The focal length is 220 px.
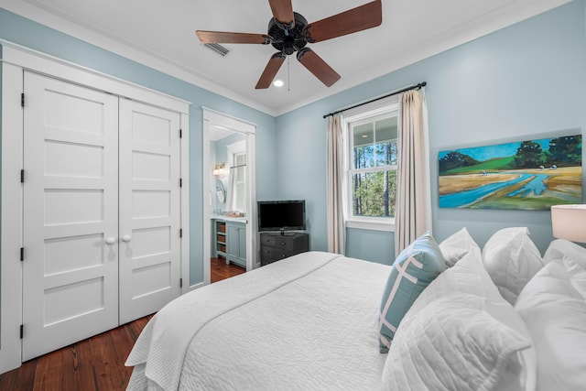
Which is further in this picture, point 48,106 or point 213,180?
point 213,180

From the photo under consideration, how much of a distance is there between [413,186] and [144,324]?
10.6ft

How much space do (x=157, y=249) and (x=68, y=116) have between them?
151 cm

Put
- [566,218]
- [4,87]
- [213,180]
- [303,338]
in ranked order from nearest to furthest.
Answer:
[303,338], [566,218], [4,87], [213,180]

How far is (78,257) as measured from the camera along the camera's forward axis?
2068mm

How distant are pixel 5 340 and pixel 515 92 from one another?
4607 millimetres

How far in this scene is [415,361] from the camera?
56 cm

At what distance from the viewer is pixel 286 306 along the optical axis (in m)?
1.25

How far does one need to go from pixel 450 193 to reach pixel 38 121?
377 cm

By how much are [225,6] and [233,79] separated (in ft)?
3.86

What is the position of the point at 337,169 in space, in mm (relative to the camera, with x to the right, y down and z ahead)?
(621, -359, 3145)

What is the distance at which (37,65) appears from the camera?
1.87 metres

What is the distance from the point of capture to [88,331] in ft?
6.86

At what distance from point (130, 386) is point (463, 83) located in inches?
138

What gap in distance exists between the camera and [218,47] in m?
2.43

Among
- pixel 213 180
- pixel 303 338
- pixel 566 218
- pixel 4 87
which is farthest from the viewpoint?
pixel 213 180

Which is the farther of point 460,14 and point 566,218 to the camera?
point 460,14

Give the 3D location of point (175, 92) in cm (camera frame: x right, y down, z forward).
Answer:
(-145, -127, 277)

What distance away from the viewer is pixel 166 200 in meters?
2.66

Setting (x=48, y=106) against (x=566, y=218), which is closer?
(x=566, y=218)

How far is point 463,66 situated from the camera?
7.28 ft

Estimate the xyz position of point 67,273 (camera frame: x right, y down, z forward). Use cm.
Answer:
(-201, 69, 200)

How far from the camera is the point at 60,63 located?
1985mm
